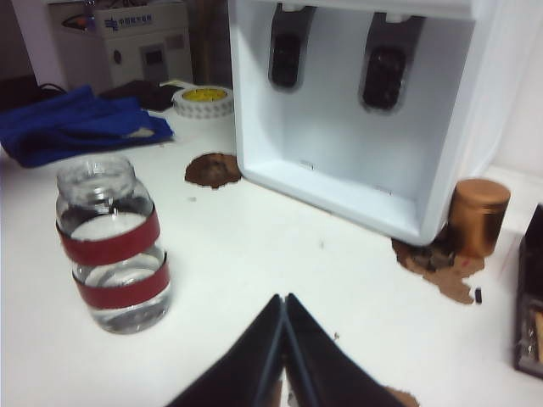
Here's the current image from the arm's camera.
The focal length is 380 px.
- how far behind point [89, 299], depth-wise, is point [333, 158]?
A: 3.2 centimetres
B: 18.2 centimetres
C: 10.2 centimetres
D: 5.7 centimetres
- B
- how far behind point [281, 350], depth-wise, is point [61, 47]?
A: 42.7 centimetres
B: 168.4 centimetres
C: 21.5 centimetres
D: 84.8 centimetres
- B
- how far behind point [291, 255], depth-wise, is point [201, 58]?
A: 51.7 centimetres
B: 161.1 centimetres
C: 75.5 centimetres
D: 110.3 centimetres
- B
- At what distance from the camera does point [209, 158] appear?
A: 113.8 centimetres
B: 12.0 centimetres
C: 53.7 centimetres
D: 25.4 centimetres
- C
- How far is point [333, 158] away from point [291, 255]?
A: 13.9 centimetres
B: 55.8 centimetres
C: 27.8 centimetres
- A
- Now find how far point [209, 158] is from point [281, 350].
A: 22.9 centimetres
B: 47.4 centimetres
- B
